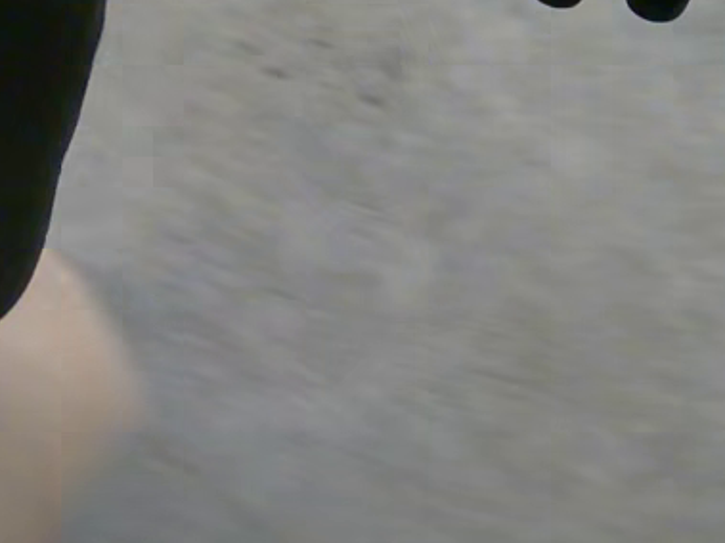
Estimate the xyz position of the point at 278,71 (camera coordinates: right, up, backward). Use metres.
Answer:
(-0.060, 0.146, -0.556)

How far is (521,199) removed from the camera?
1.982ft

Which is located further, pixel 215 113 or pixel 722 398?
pixel 722 398

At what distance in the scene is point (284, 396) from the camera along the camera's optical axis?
63.2 centimetres

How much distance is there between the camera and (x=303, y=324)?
0.61 metres

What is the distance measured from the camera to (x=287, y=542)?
67.3cm

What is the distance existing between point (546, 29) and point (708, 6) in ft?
0.44

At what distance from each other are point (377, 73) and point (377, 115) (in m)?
0.03

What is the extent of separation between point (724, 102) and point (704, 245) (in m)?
0.12

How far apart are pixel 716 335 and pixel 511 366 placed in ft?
0.64

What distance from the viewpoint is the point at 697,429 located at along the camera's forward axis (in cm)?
68.8

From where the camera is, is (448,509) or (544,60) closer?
(544,60)

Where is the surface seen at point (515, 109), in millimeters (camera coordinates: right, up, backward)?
(120, 126, -582)

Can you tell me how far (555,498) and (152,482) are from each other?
360 millimetres

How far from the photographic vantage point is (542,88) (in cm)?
57.9

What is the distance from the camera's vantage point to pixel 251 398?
24.75 inches

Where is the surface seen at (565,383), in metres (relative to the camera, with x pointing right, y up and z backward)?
(0.180, -0.099, -0.658)

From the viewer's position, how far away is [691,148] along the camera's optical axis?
23.88 inches

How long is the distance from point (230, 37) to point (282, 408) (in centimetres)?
29.6

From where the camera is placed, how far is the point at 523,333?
0.64 meters
